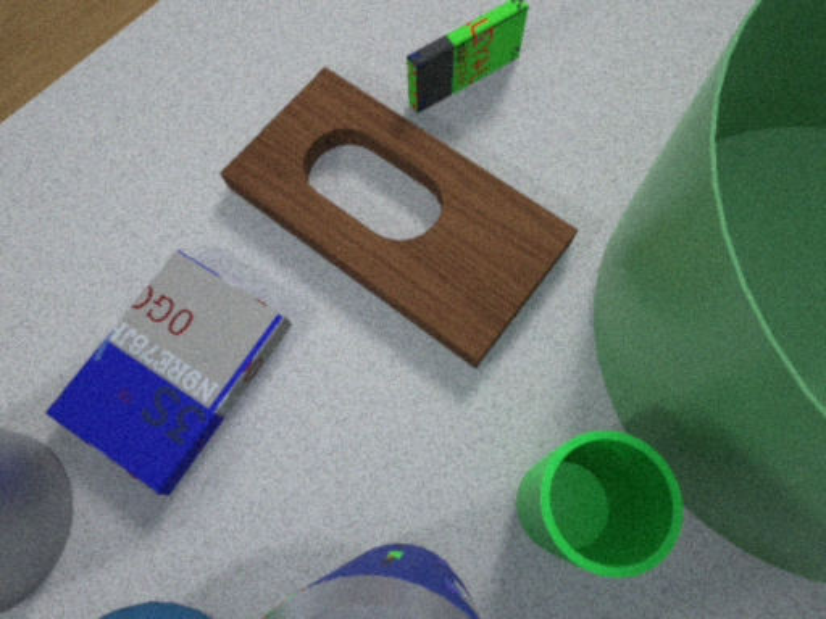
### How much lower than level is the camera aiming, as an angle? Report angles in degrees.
about 71 degrees

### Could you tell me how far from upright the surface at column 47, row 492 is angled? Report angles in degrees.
about 2 degrees

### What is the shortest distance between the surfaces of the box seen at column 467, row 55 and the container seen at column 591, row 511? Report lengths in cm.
about 16.5 centimeters

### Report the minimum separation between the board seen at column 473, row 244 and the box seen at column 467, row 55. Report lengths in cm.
about 1.2 centimeters

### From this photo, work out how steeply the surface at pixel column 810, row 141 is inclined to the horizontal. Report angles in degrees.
about 0 degrees

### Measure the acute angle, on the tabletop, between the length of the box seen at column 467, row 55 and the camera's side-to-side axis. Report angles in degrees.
about 33 degrees

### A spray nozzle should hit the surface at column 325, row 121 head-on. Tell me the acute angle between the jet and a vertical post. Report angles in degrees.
about 1 degree

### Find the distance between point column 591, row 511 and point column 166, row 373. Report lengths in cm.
about 17.0 centimeters

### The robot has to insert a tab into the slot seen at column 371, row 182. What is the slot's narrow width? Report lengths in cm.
about 3.6 centimeters

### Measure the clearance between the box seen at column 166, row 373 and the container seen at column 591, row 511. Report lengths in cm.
about 11.1 centimeters

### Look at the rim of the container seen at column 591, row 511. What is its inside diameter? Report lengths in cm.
about 3.4 centimeters

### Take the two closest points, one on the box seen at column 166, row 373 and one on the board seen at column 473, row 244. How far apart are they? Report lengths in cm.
about 3.2 centimeters

